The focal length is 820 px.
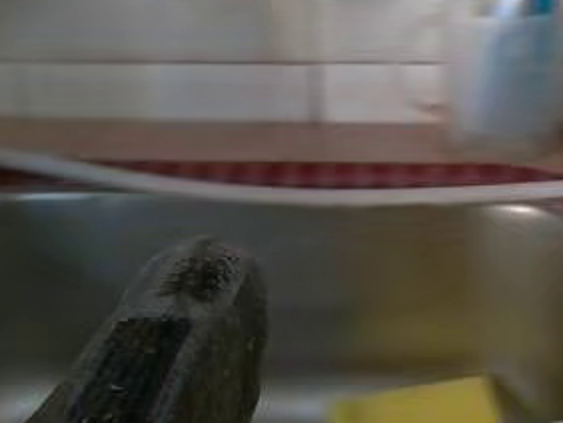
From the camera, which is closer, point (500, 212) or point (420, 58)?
point (500, 212)

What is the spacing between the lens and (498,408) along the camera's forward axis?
1.418 ft

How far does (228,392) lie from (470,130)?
360 millimetres

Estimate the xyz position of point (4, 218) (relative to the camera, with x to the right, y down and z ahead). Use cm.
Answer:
(-14.9, 0.4, 46.7)

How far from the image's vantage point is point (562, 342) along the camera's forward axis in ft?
1.293

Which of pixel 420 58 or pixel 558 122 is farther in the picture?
pixel 420 58

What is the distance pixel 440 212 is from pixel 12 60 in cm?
28.8

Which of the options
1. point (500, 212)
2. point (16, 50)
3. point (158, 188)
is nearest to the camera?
point (500, 212)

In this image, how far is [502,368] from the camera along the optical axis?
43.9 cm

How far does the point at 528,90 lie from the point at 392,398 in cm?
18.7

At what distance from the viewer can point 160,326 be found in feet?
0.256

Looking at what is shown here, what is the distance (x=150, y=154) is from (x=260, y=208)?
0.269 ft

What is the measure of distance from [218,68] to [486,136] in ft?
0.571

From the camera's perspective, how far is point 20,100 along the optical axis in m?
0.539

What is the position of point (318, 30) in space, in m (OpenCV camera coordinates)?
(0.022, -0.107, 0.480)

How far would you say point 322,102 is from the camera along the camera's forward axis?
0.498 meters

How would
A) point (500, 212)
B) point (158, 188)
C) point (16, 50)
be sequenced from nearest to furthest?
point (500, 212) → point (158, 188) → point (16, 50)

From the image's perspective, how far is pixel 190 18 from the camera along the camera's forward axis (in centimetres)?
49.3

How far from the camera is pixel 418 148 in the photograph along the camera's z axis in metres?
0.450

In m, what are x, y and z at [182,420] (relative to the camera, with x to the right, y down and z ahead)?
(-0.008, 0.018, 0.070)

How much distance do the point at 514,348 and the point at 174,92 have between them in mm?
257

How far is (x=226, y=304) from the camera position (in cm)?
8.5

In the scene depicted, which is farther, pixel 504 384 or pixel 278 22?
pixel 278 22
